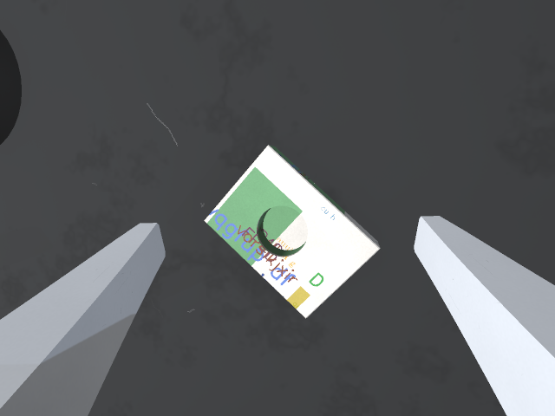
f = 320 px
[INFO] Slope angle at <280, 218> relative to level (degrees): 0°
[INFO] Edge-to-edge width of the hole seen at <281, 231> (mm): 26 mm
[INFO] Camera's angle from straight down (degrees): 14°
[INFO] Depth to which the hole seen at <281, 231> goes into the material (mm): 13 mm
